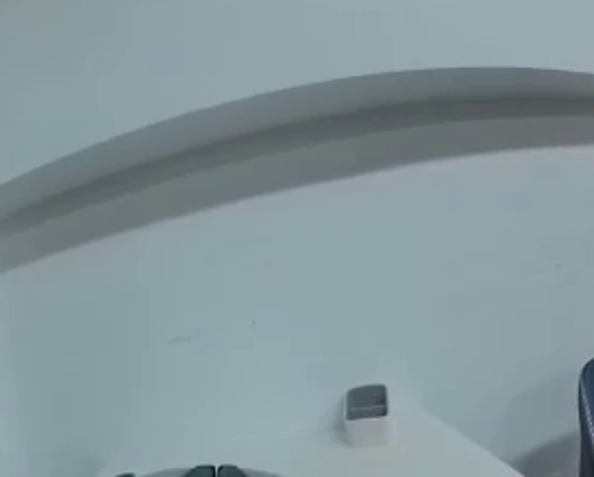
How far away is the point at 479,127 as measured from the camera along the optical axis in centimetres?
74.4

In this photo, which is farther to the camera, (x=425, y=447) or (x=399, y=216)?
(x=399, y=216)

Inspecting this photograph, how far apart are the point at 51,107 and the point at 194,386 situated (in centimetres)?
63.8

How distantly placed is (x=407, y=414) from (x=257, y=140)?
2.141 ft

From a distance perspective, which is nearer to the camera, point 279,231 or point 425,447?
point 425,447

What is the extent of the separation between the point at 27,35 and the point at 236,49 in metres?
0.49

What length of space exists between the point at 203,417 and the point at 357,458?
323 mm

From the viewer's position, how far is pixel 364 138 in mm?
709

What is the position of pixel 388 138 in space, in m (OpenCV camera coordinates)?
(0.194, -0.212, 0.715)

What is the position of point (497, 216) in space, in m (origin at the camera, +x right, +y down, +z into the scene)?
(0.443, -0.061, 0.718)

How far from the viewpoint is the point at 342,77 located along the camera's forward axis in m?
0.59

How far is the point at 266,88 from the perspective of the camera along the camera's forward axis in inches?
22.37

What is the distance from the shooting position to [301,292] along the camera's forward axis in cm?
65.1

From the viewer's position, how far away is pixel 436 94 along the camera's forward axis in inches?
27.56

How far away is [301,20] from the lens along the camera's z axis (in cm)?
60.5

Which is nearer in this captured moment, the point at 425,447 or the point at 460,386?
the point at 425,447

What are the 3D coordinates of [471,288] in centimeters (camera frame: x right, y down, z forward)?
(37.5, 9.4, 68.9)

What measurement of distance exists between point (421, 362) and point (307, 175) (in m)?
0.45

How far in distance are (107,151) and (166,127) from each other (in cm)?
12.2

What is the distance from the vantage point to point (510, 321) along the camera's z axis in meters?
0.69

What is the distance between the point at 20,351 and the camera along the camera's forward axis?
566 millimetres
